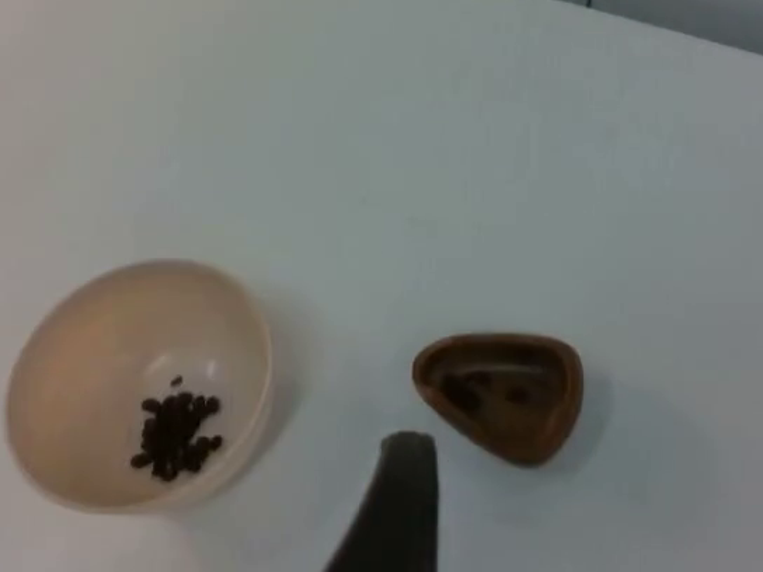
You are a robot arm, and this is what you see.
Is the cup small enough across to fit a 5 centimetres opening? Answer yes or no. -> no
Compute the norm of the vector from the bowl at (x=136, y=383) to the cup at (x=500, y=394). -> Close to 21.7 centimetres.
